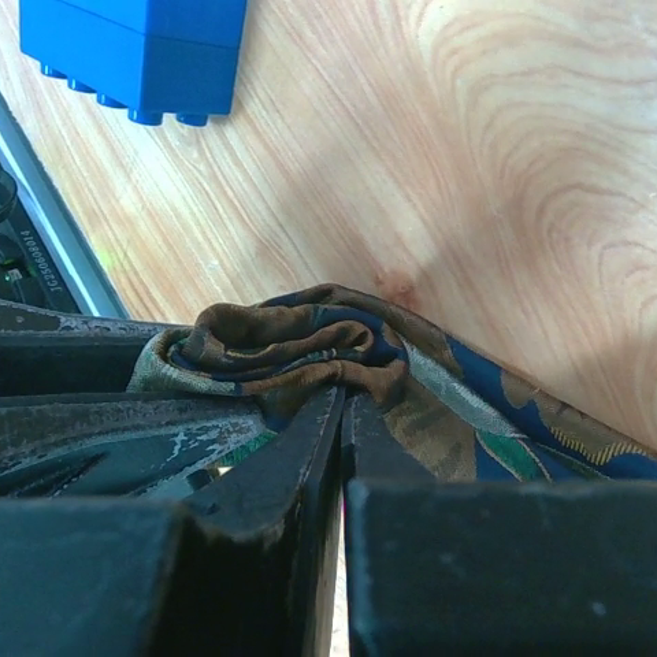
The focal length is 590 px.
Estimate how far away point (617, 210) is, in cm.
11.9
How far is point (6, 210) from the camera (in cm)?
25.1
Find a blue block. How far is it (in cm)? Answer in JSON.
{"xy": [158, 75], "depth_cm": 15.4}
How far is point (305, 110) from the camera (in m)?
0.161
